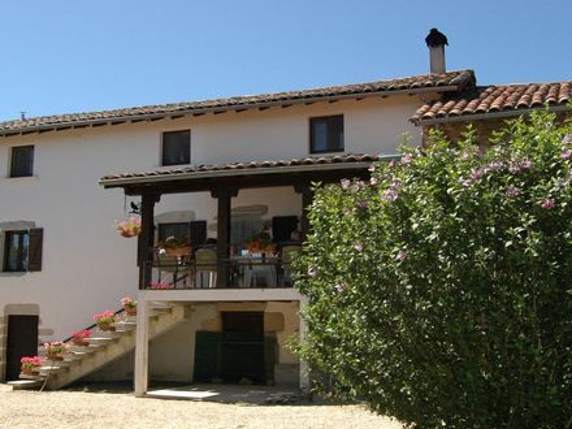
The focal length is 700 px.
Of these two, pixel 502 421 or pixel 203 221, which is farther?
pixel 203 221

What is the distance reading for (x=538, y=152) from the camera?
515 centimetres

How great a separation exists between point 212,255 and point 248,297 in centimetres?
149

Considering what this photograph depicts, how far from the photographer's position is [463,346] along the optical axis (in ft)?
16.1

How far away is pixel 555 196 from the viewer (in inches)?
190

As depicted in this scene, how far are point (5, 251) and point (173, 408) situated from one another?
9.02 meters

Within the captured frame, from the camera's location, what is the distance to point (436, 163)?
5404 millimetres

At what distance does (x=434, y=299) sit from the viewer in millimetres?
5034

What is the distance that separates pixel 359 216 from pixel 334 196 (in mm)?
514

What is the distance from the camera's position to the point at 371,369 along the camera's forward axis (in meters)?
5.51

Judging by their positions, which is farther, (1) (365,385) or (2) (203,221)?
(2) (203,221)

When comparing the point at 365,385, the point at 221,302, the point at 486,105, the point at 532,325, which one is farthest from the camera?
the point at 221,302

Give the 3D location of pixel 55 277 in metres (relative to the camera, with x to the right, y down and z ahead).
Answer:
(-5.94, 1.62, 17.81)

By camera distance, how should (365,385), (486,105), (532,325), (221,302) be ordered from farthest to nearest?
(221,302), (486,105), (365,385), (532,325)

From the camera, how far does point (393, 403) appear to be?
5.44 meters

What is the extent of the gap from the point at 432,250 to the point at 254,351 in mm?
11557

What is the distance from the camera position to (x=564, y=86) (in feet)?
47.5

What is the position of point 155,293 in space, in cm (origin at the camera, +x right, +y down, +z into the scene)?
(-267, 161, 1419)

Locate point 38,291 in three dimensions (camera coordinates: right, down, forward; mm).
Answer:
(-6432, 2009, 17961)

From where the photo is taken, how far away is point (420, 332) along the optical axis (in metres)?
5.09

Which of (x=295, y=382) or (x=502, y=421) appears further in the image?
(x=295, y=382)

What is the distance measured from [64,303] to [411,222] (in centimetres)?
1425

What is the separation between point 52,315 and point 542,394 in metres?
15.1
